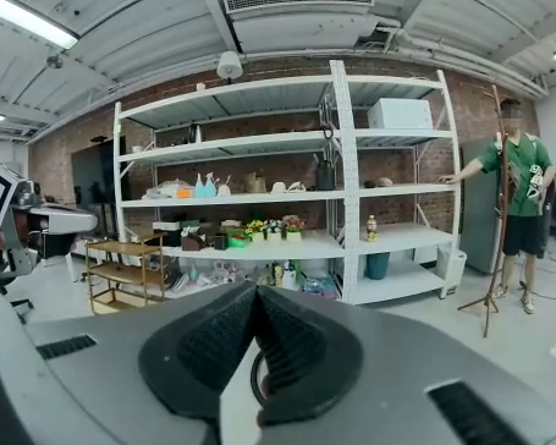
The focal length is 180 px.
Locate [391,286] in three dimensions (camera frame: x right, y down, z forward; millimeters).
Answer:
(994, 581, 1507)

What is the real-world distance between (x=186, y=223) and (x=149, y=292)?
2.589ft

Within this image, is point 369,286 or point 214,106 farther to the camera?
point 369,286

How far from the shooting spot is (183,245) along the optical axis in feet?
4.471

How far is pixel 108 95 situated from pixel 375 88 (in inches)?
126.53

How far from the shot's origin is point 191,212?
6.535ft

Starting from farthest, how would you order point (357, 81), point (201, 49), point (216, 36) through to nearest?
point (201, 49) → point (216, 36) → point (357, 81)

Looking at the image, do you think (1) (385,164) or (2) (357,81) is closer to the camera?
(2) (357,81)

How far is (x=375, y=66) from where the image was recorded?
1534 millimetres

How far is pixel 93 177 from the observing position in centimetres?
147.1

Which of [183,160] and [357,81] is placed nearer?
[357,81]

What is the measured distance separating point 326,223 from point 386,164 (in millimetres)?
902

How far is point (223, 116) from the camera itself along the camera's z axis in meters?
1.647

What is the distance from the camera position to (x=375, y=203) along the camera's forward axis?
188.6cm

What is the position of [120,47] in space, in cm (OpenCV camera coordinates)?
(-176.8, -193.8, 105.1)

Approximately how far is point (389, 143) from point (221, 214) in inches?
75.31

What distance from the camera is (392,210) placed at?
1892mm

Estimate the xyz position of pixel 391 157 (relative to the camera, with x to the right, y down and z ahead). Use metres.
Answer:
(1.235, -0.657, 1.758)

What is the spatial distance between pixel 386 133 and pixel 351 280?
1098mm

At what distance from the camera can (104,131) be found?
1786 millimetres

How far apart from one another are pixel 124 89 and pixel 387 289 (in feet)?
12.040

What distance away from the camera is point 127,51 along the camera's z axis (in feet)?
3.862

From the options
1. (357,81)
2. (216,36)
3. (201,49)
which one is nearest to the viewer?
(357,81)
